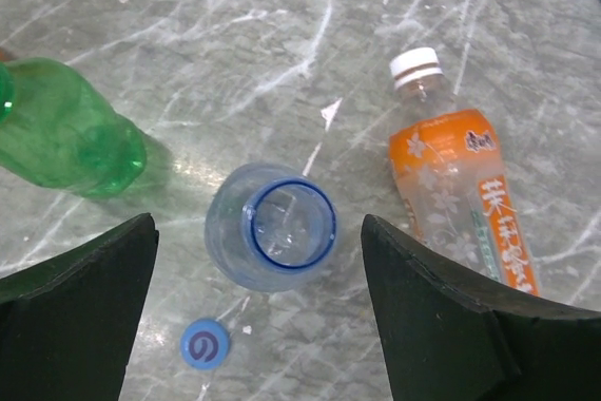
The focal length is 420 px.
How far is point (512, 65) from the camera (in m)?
0.308
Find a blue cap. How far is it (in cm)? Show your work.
Position in the image: (206, 344)
Edge pixels: (193, 366), (216, 320)
Size in the image = √((216 − 193)² + (366 − 320)²) = 51 px
Actual size ≈ 3.2 cm
Distance = focal length × actual size / size in the image = 420 × 3.2 / 51 = 26.4 cm
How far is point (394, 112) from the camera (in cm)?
30.2
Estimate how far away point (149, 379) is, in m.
0.274
